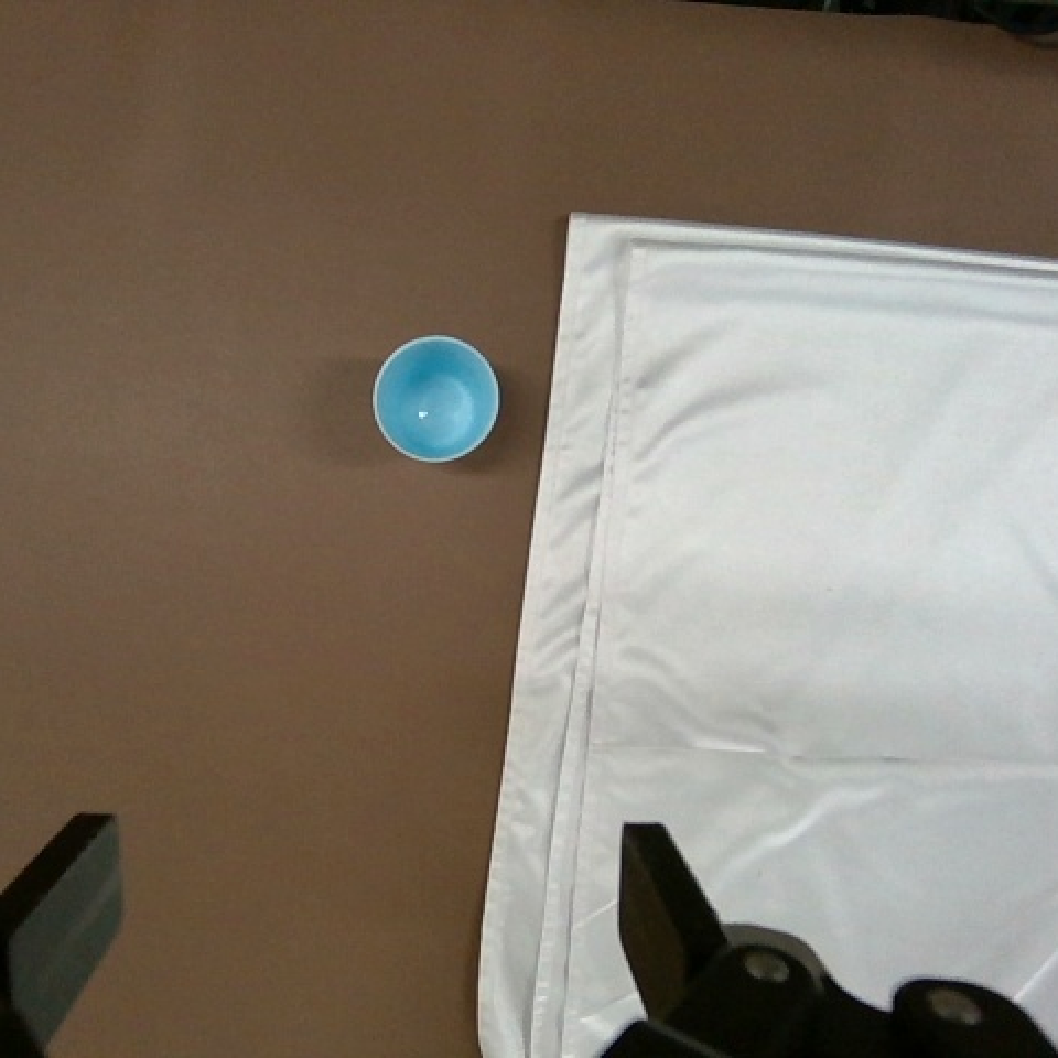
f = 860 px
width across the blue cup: 8.6 cm
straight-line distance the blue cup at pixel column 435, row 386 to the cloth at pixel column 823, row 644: 33.1 cm
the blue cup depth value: 60.1 cm
